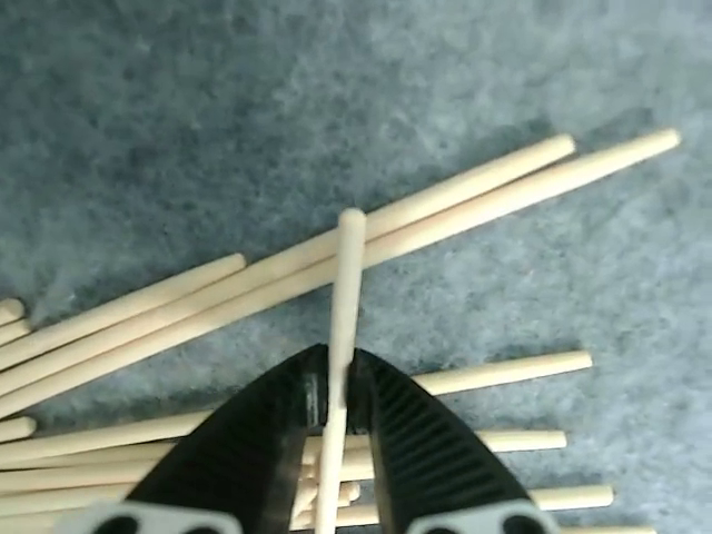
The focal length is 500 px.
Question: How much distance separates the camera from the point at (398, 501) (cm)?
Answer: 8.1cm

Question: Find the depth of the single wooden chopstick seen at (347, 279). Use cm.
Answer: 11.3cm

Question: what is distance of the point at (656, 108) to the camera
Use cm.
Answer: 10.4cm

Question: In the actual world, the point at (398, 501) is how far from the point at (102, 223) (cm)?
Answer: 9.1cm

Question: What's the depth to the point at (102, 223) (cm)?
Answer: 11.8cm

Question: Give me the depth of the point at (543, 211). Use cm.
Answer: 11.3cm

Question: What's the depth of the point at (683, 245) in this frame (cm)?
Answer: 11.6cm

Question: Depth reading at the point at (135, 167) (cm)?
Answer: 11.2cm

